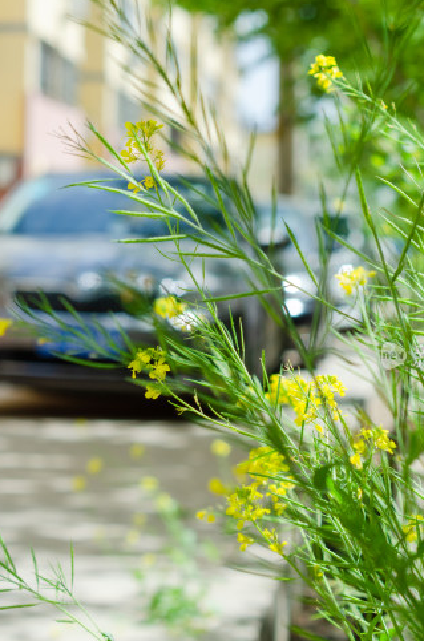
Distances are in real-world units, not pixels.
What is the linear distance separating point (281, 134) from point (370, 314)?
1470 centimetres

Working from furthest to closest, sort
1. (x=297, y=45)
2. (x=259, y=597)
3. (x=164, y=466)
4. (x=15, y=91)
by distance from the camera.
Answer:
1. (x=15, y=91)
2. (x=297, y=45)
3. (x=164, y=466)
4. (x=259, y=597)

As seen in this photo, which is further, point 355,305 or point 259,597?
point 259,597

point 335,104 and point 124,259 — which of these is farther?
point 124,259

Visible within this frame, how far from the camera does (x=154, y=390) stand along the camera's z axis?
1.23 m

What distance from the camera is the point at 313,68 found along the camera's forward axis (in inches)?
58.8

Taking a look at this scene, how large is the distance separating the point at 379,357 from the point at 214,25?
13305mm

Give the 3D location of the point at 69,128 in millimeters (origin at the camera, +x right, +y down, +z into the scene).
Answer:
(-140, -188, 1266)

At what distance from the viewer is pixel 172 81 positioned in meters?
1.30

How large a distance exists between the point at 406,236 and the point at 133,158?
296 mm

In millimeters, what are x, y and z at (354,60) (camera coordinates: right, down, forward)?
(165, -301, 1492)

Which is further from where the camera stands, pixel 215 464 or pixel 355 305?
pixel 215 464

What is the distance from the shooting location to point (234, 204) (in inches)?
46.6

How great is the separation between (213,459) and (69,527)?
6.54 ft

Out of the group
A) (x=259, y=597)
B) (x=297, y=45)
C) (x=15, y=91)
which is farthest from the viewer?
(x=15, y=91)

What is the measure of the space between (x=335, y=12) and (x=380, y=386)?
37.7 feet

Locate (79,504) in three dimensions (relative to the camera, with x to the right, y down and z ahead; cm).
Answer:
(-56, 78, 540)

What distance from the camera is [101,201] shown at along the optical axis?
28.6 ft

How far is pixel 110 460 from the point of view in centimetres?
677

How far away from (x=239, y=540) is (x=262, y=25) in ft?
41.3

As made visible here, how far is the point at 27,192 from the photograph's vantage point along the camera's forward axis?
9197 mm

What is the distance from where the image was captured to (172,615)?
3496mm

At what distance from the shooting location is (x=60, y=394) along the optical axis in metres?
10.1
